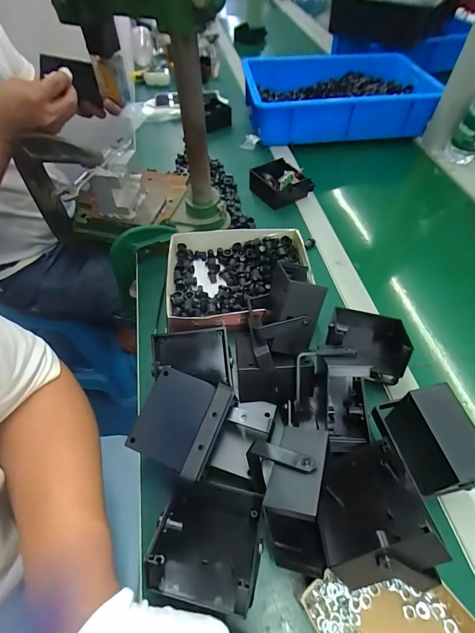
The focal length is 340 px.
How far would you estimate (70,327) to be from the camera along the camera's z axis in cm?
77.3

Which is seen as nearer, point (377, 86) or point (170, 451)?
point (170, 451)

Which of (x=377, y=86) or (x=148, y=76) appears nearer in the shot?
(x=377, y=86)

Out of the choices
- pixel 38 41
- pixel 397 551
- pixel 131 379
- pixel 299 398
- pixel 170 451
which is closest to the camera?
pixel 397 551

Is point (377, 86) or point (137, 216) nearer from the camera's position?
point (137, 216)

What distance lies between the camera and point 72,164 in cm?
48.5

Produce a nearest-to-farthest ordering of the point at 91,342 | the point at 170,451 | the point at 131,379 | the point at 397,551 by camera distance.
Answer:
the point at 397,551 < the point at 170,451 < the point at 91,342 < the point at 131,379

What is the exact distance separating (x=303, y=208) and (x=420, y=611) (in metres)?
0.581

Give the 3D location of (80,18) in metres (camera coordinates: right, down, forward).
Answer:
(-0.190, -0.361, 0.407)

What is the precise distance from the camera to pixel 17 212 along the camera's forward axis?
646 mm

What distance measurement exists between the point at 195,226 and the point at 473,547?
514 mm

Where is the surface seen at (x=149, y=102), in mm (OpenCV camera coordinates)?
(-223, -542, 855)

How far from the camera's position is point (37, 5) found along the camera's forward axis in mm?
447

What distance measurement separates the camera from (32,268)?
71.9 cm

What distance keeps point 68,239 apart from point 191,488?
1.628ft

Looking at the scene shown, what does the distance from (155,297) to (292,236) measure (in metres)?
0.235

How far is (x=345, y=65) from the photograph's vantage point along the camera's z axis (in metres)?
0.846

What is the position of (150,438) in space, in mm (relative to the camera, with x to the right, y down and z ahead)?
(-82, 115, 318)

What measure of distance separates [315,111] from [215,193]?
308 millimetres

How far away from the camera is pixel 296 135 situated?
2.378 ft

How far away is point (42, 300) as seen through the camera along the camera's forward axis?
0.709 m

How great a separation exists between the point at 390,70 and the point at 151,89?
24.72 inches

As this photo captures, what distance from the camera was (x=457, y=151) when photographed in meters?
0.723
